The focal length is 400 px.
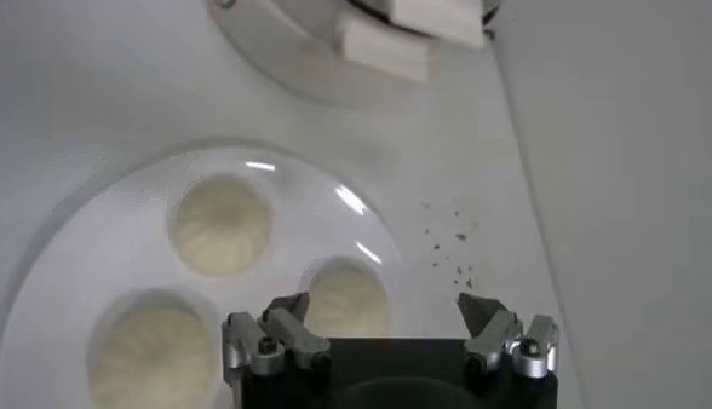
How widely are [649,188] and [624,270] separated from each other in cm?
10.3

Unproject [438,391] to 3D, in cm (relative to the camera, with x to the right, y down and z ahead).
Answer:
(2.7, 6.1, 12.8)

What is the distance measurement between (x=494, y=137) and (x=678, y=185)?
0.669ft

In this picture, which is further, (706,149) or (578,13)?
(578,13)

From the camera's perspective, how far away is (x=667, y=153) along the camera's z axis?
0.425 meters

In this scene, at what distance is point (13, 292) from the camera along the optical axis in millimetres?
269

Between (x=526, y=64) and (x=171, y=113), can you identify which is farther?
(x=526, y=64)

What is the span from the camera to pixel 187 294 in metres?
0.322

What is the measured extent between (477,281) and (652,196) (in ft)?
0.728

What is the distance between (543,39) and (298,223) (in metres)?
0.471

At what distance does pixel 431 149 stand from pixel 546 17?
0.306 metres

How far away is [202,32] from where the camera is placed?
381mm

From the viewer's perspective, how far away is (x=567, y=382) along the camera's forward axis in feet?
1.535

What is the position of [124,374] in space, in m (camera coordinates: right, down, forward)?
(-0.171, 0.126, 0.294)

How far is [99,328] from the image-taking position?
0.961 ft

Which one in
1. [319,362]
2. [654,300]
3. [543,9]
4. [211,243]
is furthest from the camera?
[543,9]

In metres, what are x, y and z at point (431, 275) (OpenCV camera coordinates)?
(0.082, 0.076, 0.424)

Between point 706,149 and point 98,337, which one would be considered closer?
point 98,337

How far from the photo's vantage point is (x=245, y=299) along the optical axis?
1.113ft

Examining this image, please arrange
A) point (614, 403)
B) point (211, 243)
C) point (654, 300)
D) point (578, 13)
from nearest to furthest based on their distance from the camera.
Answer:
point (211, 243) < point (654, 300) < point (614, 403) < point (578, 13)

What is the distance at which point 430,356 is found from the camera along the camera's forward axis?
0.498 ft

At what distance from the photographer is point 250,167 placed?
355 millimetres
